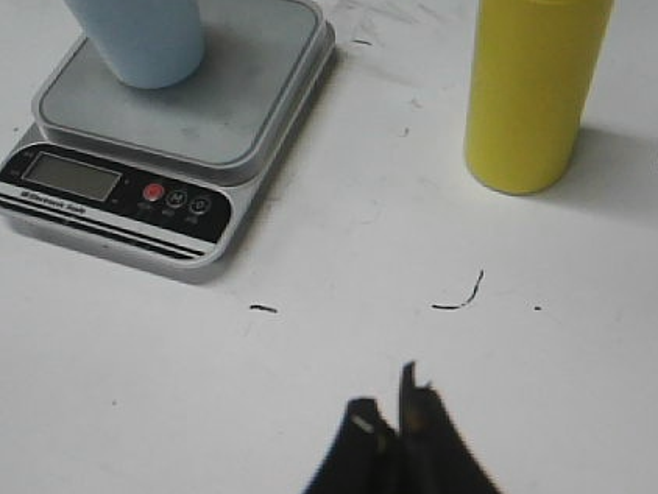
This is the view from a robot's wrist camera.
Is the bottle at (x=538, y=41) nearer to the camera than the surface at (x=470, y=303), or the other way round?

The bottle at (x=538, y=41)

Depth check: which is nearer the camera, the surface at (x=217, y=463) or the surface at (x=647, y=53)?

The surface at (x=217, y=463)

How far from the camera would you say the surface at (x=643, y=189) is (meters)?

0.444 meters

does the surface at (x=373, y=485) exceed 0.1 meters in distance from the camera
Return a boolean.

False

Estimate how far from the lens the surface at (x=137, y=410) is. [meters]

0.395 meters

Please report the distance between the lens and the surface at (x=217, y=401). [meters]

0.394 meters

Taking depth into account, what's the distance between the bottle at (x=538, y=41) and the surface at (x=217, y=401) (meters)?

0.234 meters

